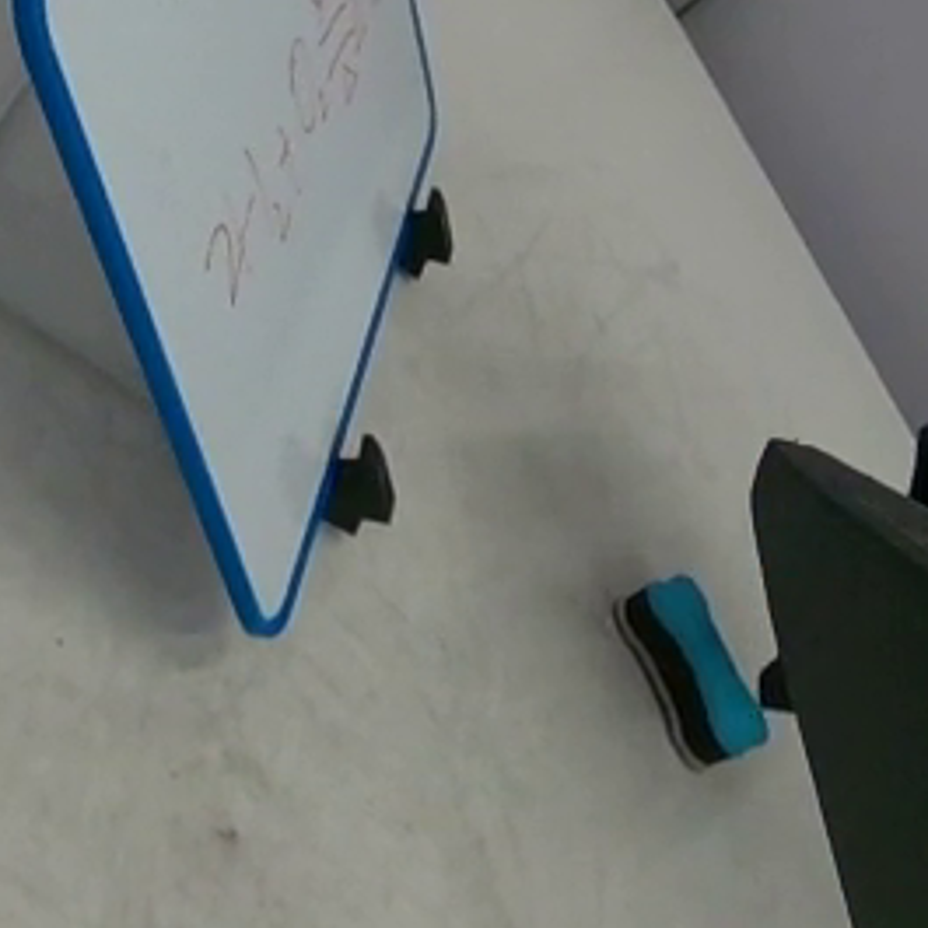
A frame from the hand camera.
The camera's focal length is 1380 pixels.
The small blue eraser seen at (712, 716) is the target. Which way does the board seen at (222, 36) have to move in the image to reach it, right or left? Right.
Is the measured width of the small blue eraser seen at (712, 716) above 2 in? Nope.
On screen, must the board seen at (222, 36) move down or up to reach the small blue eraser seen at (712, 716)? Down.
